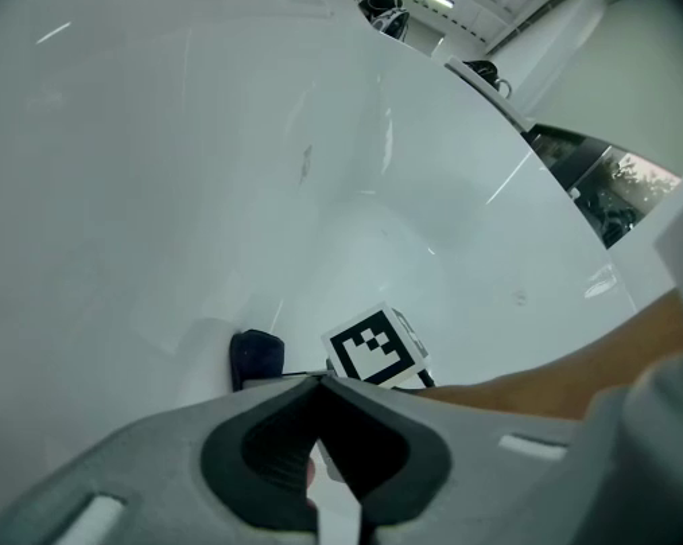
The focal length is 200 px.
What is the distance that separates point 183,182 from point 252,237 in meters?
0.12

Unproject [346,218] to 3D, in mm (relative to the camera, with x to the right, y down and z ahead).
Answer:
(18, -167, 623)

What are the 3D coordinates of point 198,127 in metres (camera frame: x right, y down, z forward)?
(-0.086, -0.093, 0.094)

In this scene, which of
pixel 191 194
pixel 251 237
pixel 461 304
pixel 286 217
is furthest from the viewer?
pixel 461 304

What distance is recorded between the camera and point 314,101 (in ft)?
0.80

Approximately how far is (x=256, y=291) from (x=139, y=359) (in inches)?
6.87

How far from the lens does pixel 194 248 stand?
13.1 centimetres

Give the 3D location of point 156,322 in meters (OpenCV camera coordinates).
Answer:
(-0.127, 0.034, 0.106)

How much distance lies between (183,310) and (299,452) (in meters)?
0.13

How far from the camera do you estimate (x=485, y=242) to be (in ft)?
1.76

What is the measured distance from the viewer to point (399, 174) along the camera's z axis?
2.284ft

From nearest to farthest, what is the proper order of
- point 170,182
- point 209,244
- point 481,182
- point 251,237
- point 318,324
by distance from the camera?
1. point 170,182
2. point 209,244
3. point 251,237
4. point 318,324
5. point 481,182

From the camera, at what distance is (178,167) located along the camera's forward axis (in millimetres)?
92

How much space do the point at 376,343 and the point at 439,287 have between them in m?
0.50

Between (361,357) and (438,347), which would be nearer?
(361,357)

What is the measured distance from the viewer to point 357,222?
640 millimetres

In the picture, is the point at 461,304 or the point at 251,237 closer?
the point at 251,237

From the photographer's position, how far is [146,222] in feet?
0.27

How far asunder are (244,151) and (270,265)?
16.7 centimetres

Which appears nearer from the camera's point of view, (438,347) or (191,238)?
(191,238)

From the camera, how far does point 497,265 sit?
47.4 centimetres

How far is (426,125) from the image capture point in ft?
2.05

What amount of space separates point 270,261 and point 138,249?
0.673 ft
